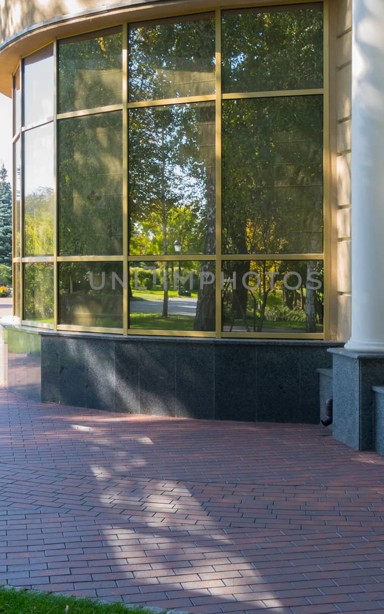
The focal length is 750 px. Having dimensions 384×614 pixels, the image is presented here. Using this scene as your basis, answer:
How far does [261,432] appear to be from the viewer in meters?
8.35

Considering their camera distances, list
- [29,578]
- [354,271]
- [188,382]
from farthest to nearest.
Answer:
1. [188,382]
2. [354,271]
3. [29,578]

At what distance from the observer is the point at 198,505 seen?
569 centimetres

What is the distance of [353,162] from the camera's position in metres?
7.67

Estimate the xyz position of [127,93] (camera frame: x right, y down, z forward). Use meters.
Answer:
(-0.83, -2.74, 9.54)

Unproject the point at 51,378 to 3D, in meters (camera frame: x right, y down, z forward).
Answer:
(-1.92, 0.97, 10.33)

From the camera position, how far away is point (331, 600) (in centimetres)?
402

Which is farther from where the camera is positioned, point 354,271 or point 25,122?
point 25,122

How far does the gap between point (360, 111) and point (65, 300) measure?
4914mm

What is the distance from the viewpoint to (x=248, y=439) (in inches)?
315

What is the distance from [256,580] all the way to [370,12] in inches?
226

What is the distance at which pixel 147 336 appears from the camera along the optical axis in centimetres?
945

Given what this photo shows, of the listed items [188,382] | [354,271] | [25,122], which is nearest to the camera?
[354,271]

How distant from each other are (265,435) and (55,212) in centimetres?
445

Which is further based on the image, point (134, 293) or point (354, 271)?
point (134, 293)

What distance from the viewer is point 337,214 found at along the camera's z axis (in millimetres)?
8659

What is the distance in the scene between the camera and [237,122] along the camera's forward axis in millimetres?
8968

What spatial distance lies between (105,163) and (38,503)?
5320mm

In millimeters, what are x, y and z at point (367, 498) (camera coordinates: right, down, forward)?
(1361, 1490, 5866)

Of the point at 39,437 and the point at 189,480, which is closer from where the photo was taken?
the point at 189,480

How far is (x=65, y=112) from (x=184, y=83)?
6.53 feet

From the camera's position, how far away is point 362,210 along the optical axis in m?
7.57

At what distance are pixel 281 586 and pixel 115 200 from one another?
6487 millimetres
